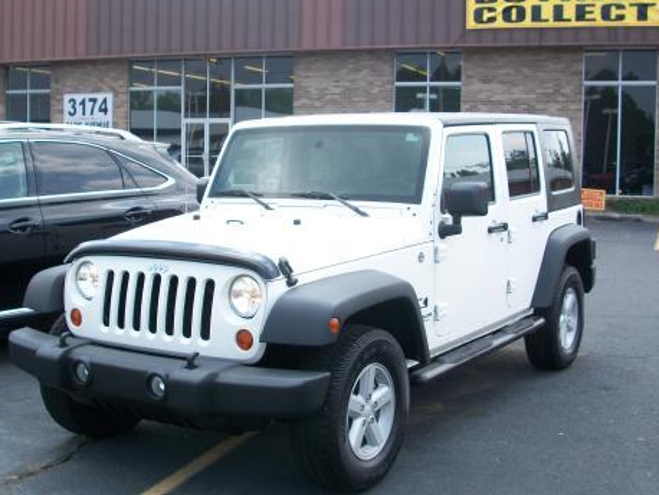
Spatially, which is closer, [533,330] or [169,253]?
[169,253]

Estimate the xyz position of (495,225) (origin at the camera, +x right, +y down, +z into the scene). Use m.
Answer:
(1.09, -0.15, 6.48)

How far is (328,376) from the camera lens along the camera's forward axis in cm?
444

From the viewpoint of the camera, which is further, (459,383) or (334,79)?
(334,79)

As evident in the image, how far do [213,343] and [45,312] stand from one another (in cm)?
121

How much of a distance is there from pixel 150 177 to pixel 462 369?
310cm

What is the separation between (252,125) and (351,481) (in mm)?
2620

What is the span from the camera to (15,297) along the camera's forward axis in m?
7.25

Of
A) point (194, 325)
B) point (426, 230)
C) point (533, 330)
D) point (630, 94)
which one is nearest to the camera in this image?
point (194, 325)

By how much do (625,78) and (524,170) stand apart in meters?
14.9

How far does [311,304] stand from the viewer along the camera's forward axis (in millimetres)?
4419

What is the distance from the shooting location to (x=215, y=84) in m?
24.0

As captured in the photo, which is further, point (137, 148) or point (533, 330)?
point (137, 148)

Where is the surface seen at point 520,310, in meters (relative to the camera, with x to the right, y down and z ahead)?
(1.35, 0.44, 6.97)

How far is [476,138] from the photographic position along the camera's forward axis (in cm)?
645

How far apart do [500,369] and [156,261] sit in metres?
3.74

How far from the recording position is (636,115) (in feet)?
68.4

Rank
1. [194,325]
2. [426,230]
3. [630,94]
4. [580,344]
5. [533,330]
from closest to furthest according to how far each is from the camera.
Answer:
[194,325]
[426,230]
[533,330]
[580,344]
[630,94]

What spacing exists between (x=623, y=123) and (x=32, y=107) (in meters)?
15.1

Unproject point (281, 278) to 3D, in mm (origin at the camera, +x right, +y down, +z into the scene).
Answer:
(-225, 144, 4563)

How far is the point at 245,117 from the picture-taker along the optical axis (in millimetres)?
23720

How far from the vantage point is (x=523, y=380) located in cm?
730

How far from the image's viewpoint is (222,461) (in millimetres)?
5365
